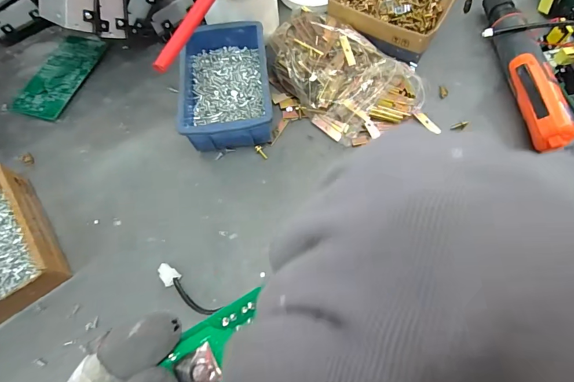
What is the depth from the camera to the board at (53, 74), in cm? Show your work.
Opposite edges: (89, 37), (30, 117)
True span across the view ≈ 12.4 cm
Span in pixels = sqrt((89 - 30)^2 + (117 - 37)^2) = 99 px
Focal length ≈ 350 px
Distance = focal length * true span / span in pixels = 350 * 12.4 / 99 = 43.8 cm
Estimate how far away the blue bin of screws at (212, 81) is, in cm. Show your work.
Opposite edges: (225, 23), (225, 150)
True span across the view ≈ 14.2 cm
Span in pixels = 150 - 23 = 127 px
Distance = focal length * true span / span in pixels = 350 * 14.2 / 127 = 39.1 cm
